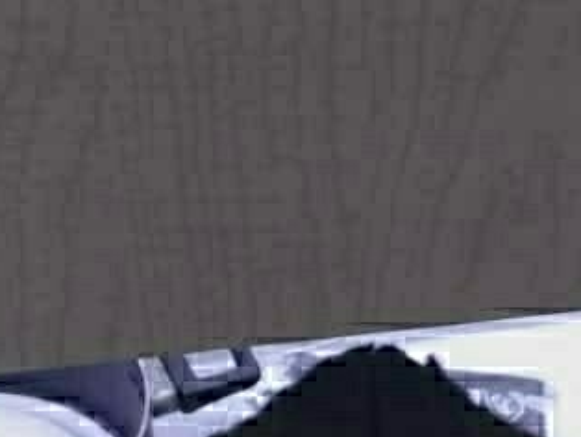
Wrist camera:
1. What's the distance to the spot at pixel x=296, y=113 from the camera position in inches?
around 14.7 inches
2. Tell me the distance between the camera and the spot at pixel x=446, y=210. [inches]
around 15.9 inches
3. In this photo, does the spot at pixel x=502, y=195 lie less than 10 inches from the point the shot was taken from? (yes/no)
no
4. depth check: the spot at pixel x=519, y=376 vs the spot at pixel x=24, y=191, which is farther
the spot at pixel x=519, y=376
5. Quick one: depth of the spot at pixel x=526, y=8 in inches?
around 14.4 inches
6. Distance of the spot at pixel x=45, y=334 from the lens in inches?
around 16.0 inches
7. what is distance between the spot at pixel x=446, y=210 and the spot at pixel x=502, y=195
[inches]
around 0.8 inches
